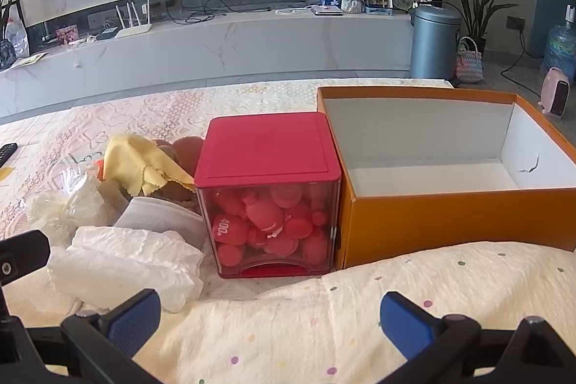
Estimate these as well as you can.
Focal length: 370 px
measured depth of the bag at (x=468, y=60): 160.9 cm
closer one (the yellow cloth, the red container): The red container
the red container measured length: 16.0 cm
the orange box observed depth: 46.7 cm
